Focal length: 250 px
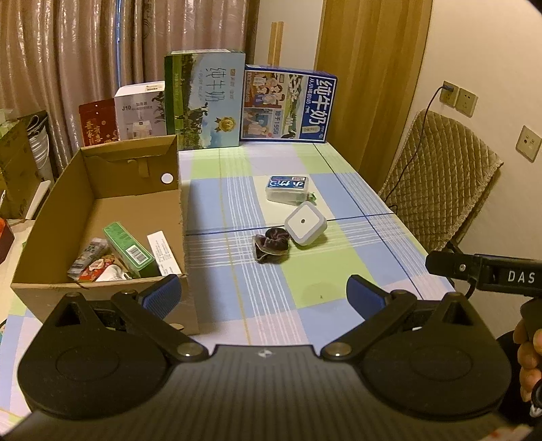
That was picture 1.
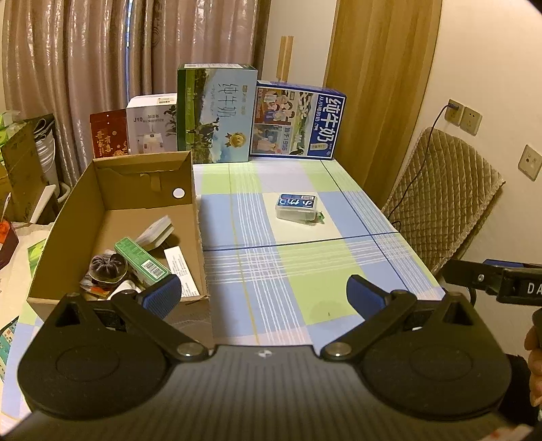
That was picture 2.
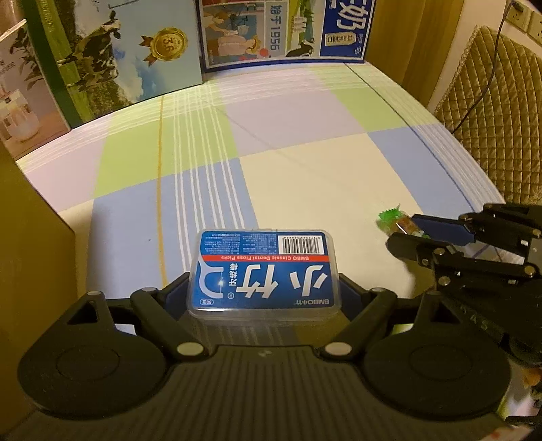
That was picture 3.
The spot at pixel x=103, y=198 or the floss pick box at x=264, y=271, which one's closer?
The floss pick box at x=264, y=271 is in front.

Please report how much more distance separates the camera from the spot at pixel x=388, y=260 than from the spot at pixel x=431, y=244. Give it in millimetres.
Looks like 37 mm.

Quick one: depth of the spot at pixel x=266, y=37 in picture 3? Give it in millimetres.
304 mm or so.

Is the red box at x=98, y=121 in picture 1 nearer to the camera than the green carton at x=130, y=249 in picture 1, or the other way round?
The green carton is closer to the camera.

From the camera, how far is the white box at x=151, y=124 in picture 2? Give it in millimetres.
Somewhere near 578 mm.

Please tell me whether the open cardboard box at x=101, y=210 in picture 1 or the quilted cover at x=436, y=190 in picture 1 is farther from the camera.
The quilted cover is more distant.

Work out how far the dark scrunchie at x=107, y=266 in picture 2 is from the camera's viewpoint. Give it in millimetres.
I'd say 298 mm.

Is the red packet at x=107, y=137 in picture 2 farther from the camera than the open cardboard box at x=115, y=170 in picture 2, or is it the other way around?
The farther one is the red packet.

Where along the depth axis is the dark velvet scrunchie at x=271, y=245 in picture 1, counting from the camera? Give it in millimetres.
Estimated at 389 mm.

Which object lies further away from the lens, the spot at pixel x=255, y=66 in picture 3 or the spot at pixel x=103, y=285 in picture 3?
The spot at pixel x=255, y=66 in picture 3, it's more distant.

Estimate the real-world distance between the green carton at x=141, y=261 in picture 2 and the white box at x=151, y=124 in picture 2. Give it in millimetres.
Straight line: 405 mm.

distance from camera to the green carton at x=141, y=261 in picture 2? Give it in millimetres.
334 mm or so.

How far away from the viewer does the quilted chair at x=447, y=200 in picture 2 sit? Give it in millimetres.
I'd estimate 761 mm.

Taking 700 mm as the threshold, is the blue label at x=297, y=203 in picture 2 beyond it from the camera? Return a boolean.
false

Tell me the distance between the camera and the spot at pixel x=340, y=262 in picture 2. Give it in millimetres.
Estimated at 464 mm.

